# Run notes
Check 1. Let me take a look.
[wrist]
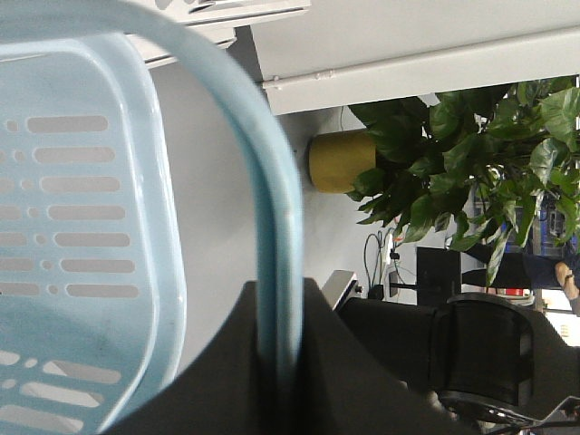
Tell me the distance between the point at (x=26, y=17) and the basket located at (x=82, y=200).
about 5.8 inches
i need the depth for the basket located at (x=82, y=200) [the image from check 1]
about 9.7 inches
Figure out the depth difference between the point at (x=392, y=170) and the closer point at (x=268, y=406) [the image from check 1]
about 55.7 inches
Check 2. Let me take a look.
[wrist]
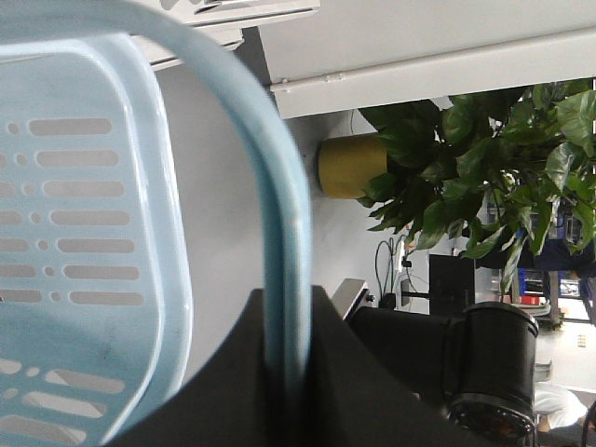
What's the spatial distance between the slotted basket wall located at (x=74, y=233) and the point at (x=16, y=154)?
about 2.0 inches
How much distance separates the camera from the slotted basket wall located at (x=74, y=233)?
about 10.0 inches
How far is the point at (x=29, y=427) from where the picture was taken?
about 9.5 inches
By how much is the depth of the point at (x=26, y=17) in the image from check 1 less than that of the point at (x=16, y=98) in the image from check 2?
4.1 inches
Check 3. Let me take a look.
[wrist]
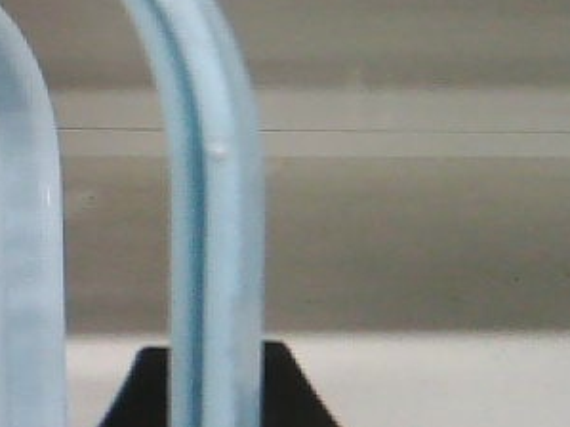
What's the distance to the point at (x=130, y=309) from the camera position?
about 19.5 inches
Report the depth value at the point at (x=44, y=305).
about 8.3 inches
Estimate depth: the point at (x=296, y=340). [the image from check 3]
about 18.6 inches
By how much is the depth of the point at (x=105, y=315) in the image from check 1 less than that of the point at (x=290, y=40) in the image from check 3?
14.9 inches
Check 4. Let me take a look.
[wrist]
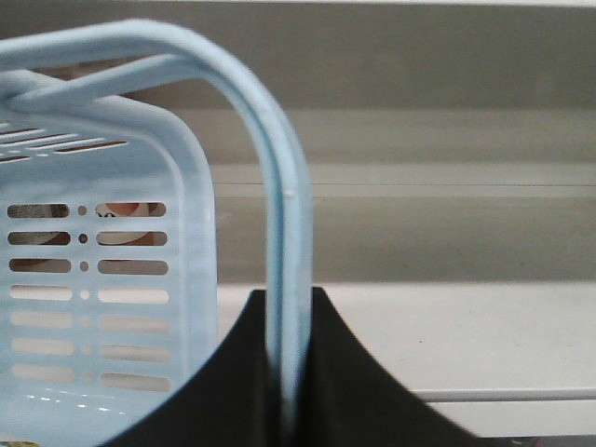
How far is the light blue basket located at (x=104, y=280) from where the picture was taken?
about 10.8 inches
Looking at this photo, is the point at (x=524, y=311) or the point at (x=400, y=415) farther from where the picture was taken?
the point at (x=524, y=311)
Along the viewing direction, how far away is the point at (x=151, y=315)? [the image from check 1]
about 9.8 inches
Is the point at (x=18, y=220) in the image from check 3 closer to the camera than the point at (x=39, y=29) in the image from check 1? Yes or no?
no
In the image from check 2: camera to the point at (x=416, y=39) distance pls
about 42.9 inches
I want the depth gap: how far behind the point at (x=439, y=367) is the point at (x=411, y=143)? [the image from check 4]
about 10.4 inches
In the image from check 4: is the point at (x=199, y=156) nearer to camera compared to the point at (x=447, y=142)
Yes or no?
yes
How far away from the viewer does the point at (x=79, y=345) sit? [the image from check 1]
about 10.3 inches
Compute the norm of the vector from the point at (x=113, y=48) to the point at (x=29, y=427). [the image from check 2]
about 7.8 inches
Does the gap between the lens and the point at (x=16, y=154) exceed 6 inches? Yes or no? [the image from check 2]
yes
